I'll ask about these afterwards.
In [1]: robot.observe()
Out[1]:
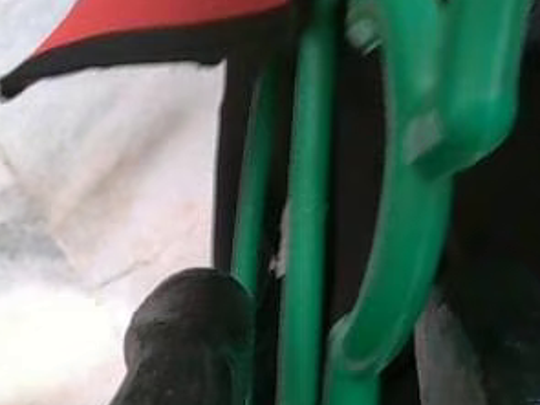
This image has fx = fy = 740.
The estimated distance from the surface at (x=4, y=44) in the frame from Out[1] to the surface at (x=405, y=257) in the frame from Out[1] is 1.08m.
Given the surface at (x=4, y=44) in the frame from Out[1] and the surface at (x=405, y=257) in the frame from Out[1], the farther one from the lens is the surface at (x=4, y=44) in the frame from Out[1].
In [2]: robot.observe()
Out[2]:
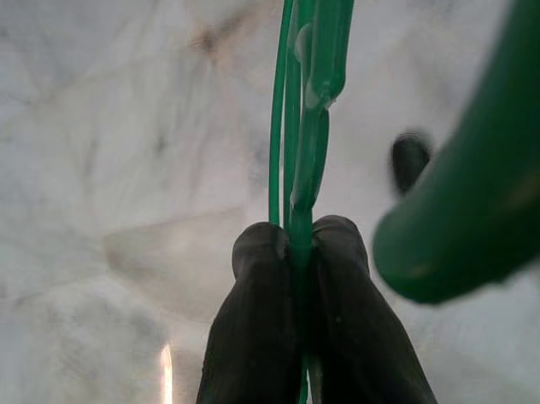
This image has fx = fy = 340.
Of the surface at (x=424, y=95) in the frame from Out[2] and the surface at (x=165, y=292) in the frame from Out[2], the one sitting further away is the surface at (x=165, y=292) in the frame from Out[2].
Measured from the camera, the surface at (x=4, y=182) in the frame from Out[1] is 0.96m away.
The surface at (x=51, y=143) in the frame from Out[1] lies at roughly 0.98m from the camera.
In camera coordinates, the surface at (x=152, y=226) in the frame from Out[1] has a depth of 0.93m.
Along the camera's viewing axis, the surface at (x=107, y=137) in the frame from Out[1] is 0.98m out.
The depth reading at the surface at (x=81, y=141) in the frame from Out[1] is 0.98m.
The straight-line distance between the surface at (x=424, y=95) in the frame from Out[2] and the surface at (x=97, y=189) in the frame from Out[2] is 0.70m.
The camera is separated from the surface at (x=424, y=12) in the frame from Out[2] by 0.54m.
